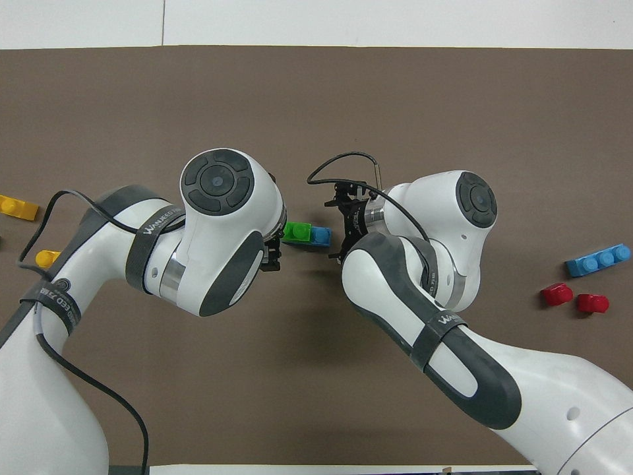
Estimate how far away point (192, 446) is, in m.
0.814
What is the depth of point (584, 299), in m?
0.828
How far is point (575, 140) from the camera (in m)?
0.880
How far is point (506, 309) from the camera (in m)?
0.843
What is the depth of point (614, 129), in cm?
88.3
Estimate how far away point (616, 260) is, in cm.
81.2
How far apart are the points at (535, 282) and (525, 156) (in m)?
0.244
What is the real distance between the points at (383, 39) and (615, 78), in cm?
46.4
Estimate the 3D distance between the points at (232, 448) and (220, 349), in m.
0.176
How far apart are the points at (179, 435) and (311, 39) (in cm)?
79.3
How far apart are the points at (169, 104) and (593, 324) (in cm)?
91.4
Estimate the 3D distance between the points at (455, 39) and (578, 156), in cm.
33.7
